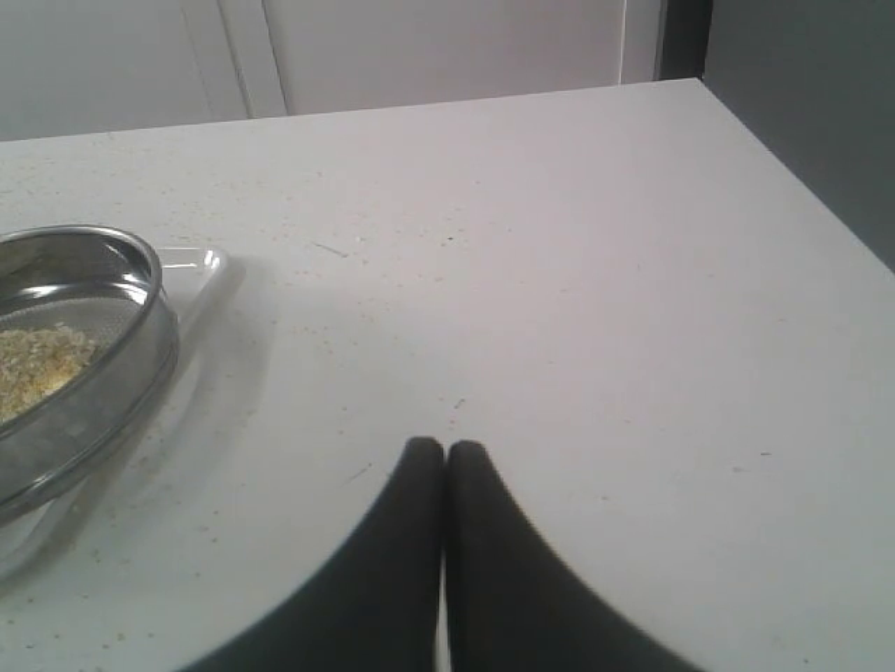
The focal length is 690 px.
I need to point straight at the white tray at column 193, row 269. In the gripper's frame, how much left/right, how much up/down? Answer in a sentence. Move the gripper 16.7 cm to the left and 6.8 cm down.
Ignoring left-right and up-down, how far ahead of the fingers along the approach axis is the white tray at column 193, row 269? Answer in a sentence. The axial distance from the jaws to the white tray is 35.0 cm.
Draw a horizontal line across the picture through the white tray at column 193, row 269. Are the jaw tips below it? Yes.
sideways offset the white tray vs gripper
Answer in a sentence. To be in line with the white tray, the fingertips should slide 16.7 cm to the left.
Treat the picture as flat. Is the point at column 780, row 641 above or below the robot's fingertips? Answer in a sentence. The point at column 780, row 641 appears below the robot's fingertips in the picture.
